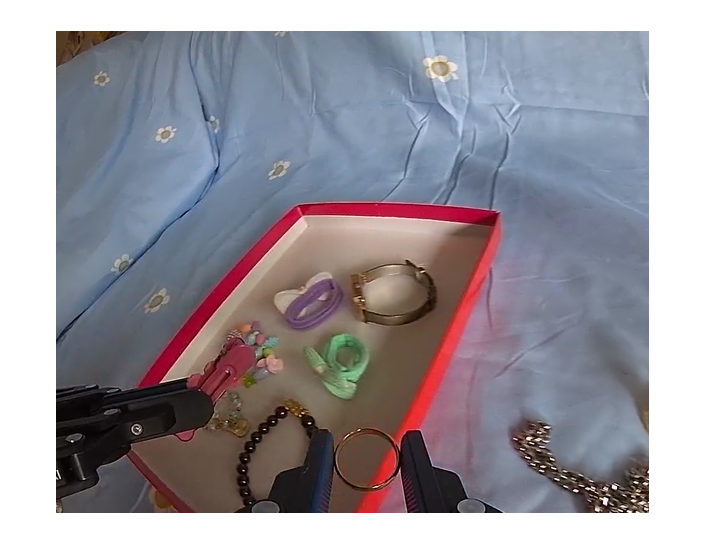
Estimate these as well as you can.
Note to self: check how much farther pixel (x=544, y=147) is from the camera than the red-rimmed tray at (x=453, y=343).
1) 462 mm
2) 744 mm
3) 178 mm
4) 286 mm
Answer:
3
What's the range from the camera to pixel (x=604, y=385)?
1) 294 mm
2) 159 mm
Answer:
2
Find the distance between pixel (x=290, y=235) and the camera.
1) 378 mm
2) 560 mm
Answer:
1
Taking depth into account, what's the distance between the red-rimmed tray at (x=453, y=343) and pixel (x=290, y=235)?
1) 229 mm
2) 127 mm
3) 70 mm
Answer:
1
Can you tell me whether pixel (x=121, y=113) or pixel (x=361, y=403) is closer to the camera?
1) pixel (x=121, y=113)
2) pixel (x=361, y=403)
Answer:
2
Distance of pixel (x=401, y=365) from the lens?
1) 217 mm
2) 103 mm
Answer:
1
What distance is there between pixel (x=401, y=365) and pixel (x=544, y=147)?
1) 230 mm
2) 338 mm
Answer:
2
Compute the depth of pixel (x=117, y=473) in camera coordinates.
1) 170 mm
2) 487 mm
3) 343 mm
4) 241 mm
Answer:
4
